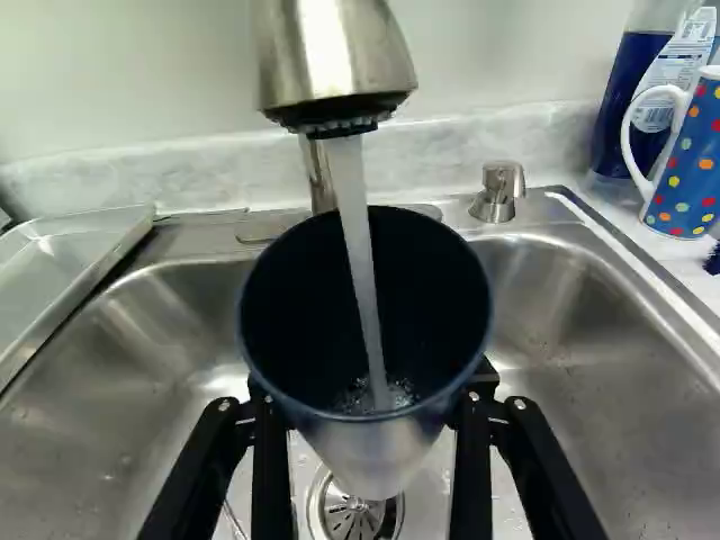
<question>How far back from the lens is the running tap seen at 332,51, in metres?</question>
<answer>Roughly 0.068 m</answer>
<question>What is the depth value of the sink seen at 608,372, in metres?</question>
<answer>Roughly 0.239 m</answer>
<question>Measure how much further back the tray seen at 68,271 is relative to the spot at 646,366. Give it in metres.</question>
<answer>Roughly 0.109 m</answer>
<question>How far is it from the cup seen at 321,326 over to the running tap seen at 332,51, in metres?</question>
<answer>Roughly 0.120 m</answer>
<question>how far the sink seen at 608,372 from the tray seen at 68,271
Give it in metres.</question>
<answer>Roughly 0.591 m</answer>
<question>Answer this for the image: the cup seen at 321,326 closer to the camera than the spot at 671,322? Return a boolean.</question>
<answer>True</answer>
